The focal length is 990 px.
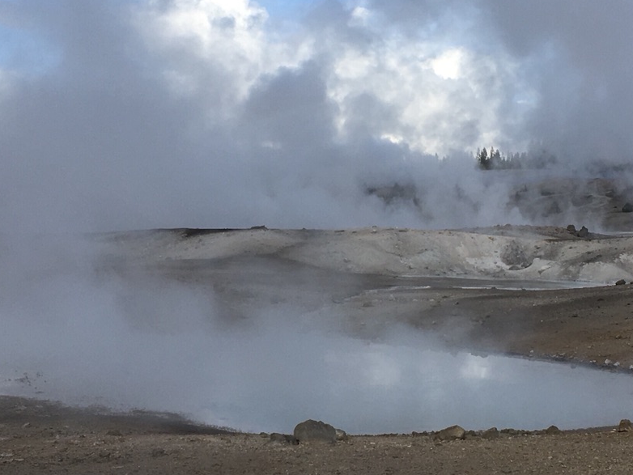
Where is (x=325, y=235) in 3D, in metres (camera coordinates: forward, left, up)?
(48.85, -0.54, 0.11)

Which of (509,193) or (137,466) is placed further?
(509,193)

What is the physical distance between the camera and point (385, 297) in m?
31.0

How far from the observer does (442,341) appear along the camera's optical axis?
74.7 ft

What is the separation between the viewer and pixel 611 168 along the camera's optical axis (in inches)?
2491

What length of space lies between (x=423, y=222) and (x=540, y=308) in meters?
35.4

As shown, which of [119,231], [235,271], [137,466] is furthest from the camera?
[119,231]

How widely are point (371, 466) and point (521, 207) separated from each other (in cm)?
5452

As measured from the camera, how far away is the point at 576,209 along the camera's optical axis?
62.8 meters

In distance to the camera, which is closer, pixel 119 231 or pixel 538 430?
pixel 538 430

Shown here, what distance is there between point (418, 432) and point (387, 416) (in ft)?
6.24

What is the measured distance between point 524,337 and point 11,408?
12.1 m

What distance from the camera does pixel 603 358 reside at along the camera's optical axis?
781 inches

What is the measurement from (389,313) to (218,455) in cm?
1624

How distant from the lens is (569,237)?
5075cm

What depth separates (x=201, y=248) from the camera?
160 ft

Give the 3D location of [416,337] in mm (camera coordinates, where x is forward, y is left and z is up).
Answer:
(23260, -2394, -2374)

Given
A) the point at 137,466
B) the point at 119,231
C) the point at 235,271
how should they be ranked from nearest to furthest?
the point at 137,466
the point at 235,271
the point at 119,231

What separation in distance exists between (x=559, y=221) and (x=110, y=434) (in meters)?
52.9

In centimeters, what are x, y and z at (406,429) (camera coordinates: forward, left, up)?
(1341, -125, -261)

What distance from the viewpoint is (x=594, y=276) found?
138 feet

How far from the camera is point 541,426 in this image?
533 inches
